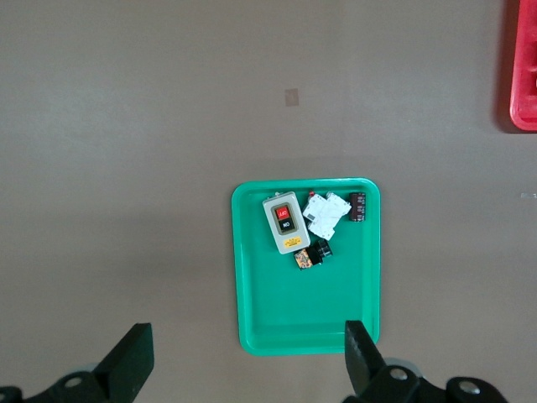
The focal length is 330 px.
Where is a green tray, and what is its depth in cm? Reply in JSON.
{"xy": [295, 311], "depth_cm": 63.2}
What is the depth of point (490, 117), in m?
0.577
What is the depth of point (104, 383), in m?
0.111
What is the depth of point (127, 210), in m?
0.605
